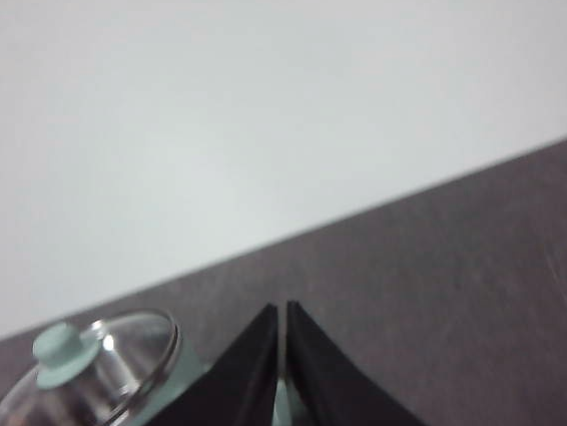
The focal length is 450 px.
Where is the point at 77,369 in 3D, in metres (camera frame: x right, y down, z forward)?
(-0.146, 0.111, 0.321)

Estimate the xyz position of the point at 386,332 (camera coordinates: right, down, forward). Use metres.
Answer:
(0.108, 0.125, 0.477)

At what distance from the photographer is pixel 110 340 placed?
40.1cm

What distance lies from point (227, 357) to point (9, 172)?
86.2 cm

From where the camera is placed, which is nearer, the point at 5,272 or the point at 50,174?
the point at 50,174

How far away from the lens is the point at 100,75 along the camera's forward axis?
72.7 centimetres

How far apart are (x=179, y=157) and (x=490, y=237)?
1.630 feet

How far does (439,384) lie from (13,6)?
785mm

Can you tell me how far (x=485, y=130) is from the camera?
0.720 m

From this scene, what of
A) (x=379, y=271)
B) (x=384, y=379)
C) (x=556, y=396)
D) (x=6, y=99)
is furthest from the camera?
(x=6, y=99)

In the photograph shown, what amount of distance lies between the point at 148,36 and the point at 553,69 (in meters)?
0.614

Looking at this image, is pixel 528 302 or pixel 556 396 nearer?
pixel 556 396

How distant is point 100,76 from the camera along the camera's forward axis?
28.65 inches

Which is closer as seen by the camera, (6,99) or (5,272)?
(6,99)

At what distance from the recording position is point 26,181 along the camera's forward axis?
808 mm

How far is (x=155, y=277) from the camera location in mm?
870

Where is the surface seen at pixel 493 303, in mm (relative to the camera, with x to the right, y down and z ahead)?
(208, 89, 453)

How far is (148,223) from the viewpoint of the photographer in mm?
826

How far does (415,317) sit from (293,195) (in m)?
0.359

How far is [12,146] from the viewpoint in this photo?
78.3 cm

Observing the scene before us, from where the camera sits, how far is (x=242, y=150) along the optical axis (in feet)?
2.495

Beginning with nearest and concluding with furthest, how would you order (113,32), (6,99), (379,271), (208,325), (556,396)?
(556,396), (379,271), (208,325), (113,32), (6,99)

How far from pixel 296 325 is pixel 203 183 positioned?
0.701 meters
